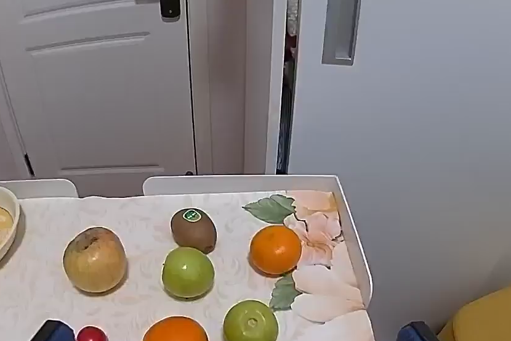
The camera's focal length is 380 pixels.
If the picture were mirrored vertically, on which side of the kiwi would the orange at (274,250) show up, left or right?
right
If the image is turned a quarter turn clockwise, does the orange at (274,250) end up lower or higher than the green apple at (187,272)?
lower
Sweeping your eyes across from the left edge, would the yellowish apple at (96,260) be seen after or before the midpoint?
before
